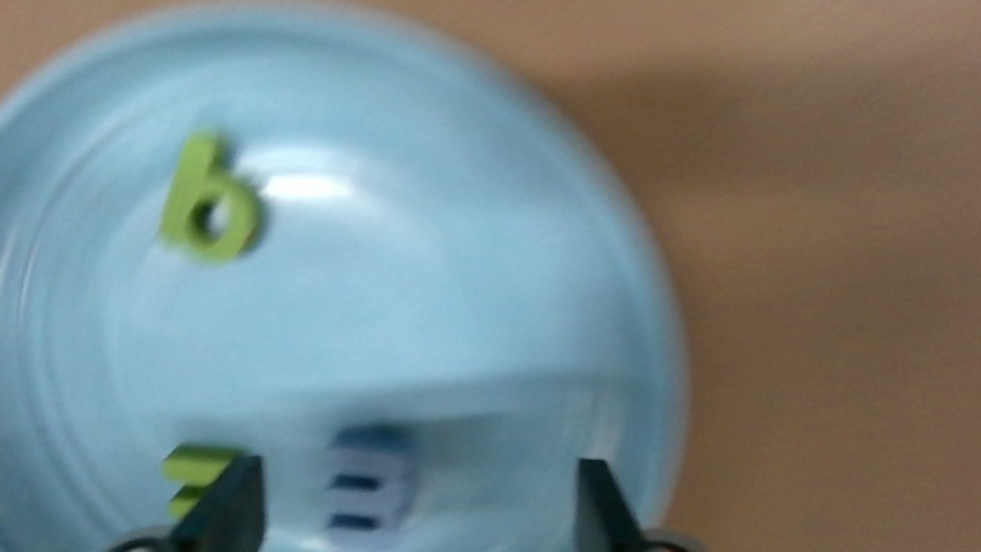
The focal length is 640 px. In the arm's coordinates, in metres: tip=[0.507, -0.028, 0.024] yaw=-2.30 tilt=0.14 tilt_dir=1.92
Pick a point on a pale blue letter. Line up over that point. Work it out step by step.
Pale blue letter: at (363, 480)
Going straight down, the gripper lands at: (429, 454)
Offset right in the picture ≈ -0.020 m
Offset up in the picture ≈ -0.008 m
Picture right, in the arm's axes = (cos(yaw), sin(yaw)) = (cos(-2.30), sin(-2.30)) = (-0.666, -0.746)
Picture up, in the arm's axes = (-sin(yaw), cos(yaw)) = (0.746, -0.666)
Move = offset right × picture right + offset up × picture up = -0.020 × (-0.666, -0.746) + (-0.008) × (0.746, -0.666) = (0.007, 0.020) m
Target = tip + move = (0.507, -0.028) + (0.007, 0.020) = (0.514, -0.008) m
Distance to move = √(0.007² + 0.020²) = 0.021 m
Already lined up (within 0.02 m)? 0.021 ≥ 0.02, so no
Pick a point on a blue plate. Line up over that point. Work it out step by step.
Blue plate: at (586, 241)
Going straight down, the gripper lands at: (429, 454)
Offset right in the picture ≈ 0.043 m
Offset up in the picture ≈ 0.066 m
Picture right, in the arm's axes = (cos(yaw), sin(yaw)) = (cos(-2.30), sin(-2.30)) = (-0.666, -0.746)
Picture up, in the arm's axes = (-sin(yaw), cos(yaw)) = (0.746, -0.666)
Move = offset right × picture right + offset up × picture up = 0.043 × (-0.666, -0.746) + 0.066 × (0.746, -0.666) = (0.021, -0.076) m
Target = tip + move = (0.507, -0.028) + (0.021, -0.076) = (0.528, -0.104) m
Distance to move = √(0.021² + (-0.076)²) = 0.079 m
Already lined up (within 0.02 m)? 0.079 ≥ 0.02, so no
